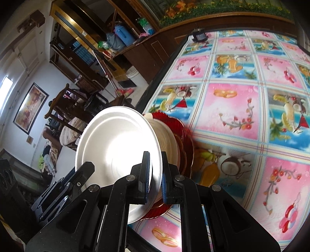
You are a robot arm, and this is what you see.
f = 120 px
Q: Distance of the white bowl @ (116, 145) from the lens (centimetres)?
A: 15.8 centimetres.
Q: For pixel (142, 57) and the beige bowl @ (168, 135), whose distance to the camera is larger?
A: Pixel (142, 57).
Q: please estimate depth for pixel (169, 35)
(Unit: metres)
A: 1.036 metres.
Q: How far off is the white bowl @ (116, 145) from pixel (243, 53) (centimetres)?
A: 40.7 centimetres.
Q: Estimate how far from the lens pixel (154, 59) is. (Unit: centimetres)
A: 131.3 centimetres.
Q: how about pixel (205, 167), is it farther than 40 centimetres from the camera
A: No.
